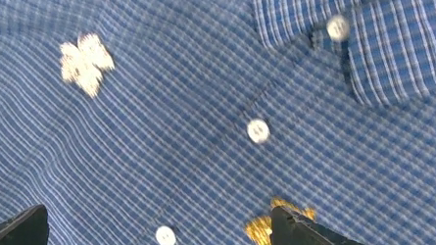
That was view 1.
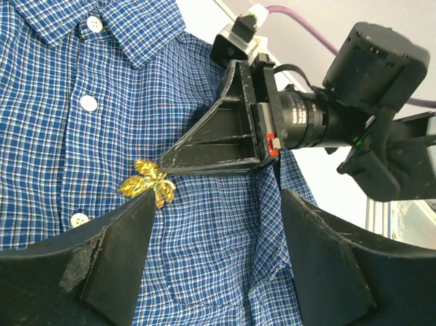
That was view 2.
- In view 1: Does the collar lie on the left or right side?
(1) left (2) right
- 2
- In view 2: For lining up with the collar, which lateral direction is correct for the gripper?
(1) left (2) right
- 1
